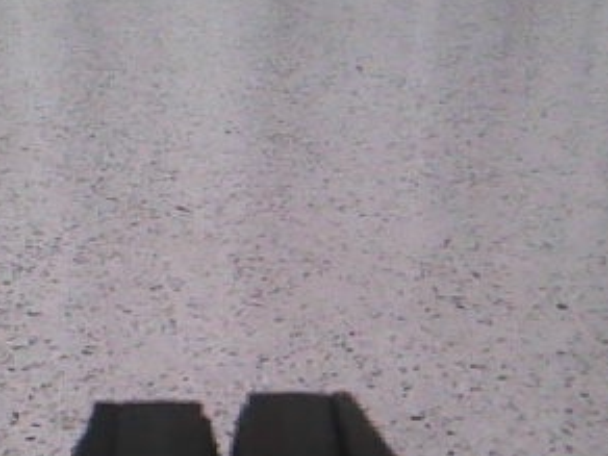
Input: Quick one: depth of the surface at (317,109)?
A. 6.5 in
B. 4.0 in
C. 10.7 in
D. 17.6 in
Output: D
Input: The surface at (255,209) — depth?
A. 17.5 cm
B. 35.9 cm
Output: B
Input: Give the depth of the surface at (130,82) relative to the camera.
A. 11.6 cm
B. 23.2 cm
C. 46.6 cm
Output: C
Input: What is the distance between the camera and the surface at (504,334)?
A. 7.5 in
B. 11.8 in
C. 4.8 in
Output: B
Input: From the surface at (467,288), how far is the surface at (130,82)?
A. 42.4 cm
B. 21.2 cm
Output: B
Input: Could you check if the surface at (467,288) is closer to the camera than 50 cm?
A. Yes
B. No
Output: A
